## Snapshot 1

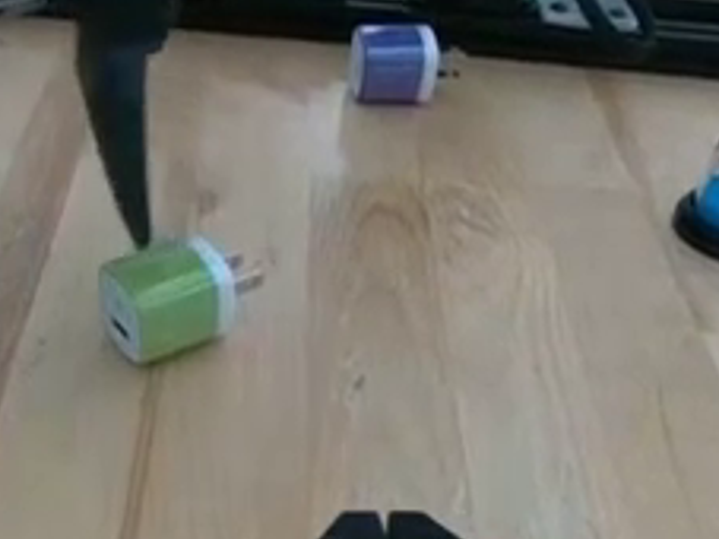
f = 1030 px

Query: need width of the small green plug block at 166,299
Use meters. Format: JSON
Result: {"estimate_m": 0.046}
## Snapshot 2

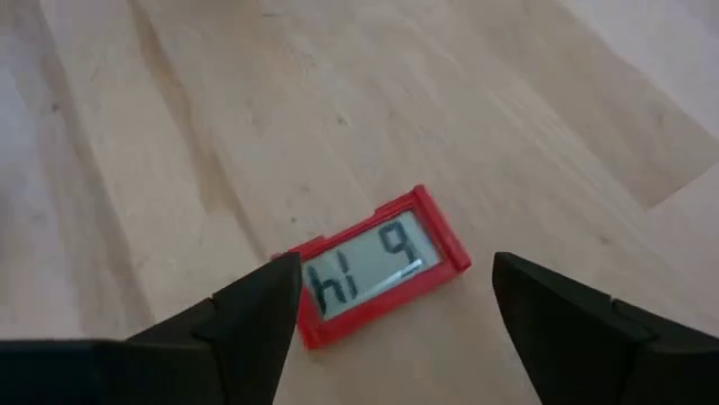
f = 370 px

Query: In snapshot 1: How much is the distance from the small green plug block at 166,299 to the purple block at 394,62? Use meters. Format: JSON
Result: {"estimate_m": 0.200}
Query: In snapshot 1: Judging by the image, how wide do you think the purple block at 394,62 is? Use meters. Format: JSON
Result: {"estimate_m": 0.039}
